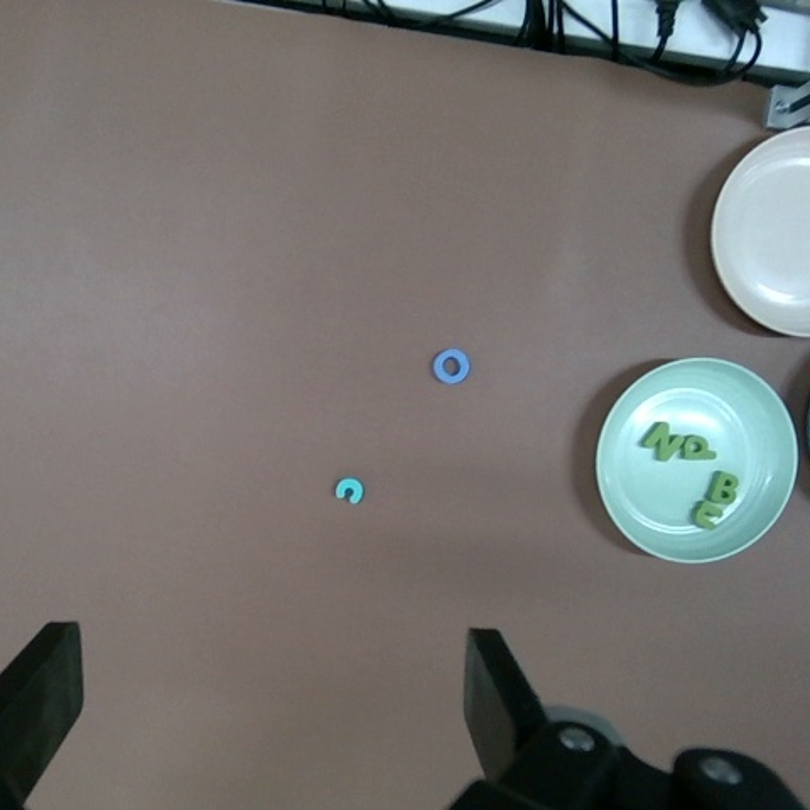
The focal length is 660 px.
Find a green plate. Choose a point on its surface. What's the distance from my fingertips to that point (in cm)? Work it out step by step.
Where the fingertips would meet: pixel (274, 659), depth ≈ 16.4 cm
Green plate: pixel (648, 500), depth ≈ 64.4 cm
Ahead = object depth - fingertip depth = 64.4 - 16.4 = 48.0 cm
Right of the fingertips ≈ 34.0 cm
Down from the fingertips ≈ 2.5 cm
Total distance = √(ahead² + right² + down²) = √(48.0² + 34.0² + 2.5²) = 58.9 cm
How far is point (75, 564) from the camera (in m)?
0.63
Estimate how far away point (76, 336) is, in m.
0.62
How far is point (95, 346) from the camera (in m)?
0.62
